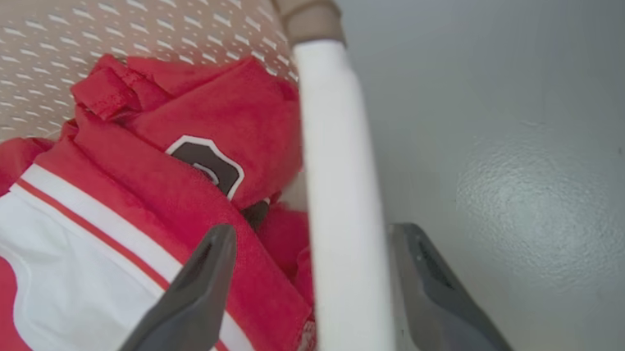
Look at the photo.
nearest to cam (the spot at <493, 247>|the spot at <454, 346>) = the spot at <454, 346>
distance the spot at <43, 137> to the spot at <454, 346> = 9.8 inches
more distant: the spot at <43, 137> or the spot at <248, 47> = the spot at <43, 137>
